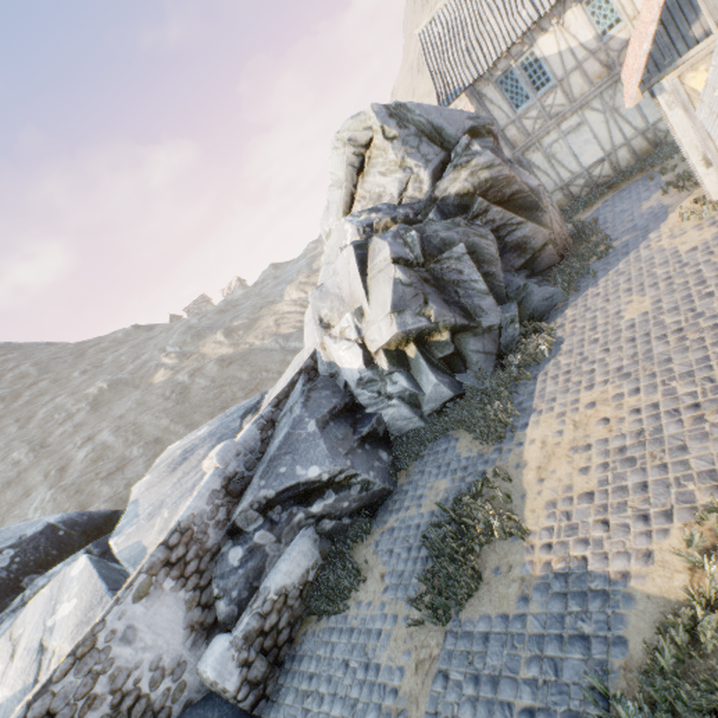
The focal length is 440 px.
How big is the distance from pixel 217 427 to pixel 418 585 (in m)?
12.2

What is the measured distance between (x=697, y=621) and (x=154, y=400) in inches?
2134

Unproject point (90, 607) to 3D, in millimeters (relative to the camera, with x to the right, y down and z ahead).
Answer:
(-5664, 5275, 9453)

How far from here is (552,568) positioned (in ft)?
18.5

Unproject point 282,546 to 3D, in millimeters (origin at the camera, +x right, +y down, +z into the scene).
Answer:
(-1573, 3891, 9160)

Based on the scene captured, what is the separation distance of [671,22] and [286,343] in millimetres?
46545

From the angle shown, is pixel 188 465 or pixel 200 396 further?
pixel 200 396

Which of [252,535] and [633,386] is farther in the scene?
[252,535]

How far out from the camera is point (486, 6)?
15.3 meters

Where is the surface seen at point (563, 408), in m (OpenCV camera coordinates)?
(3.74, 0.92, 8.01)

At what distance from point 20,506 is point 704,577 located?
167 ft

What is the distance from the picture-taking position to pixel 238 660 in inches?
293

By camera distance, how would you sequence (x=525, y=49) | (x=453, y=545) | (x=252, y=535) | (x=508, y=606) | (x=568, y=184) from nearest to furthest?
(x=508, y=606)
(x=453, y=545)
(x=252, y=535)
(x=525, y=49)
(x=568, y=184)

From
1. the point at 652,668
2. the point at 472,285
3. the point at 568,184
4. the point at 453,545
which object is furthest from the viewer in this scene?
the point at 568,184

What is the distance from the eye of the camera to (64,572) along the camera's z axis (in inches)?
452

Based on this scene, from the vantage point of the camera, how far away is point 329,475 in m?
9.50

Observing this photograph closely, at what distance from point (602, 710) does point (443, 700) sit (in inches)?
79.2

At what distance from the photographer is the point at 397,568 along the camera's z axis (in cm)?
778

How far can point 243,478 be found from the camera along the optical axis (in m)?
9.82

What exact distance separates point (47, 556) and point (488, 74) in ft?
71.1

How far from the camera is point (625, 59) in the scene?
42.6 ft

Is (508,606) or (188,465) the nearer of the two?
(508,606)

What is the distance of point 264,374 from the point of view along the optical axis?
154 ft
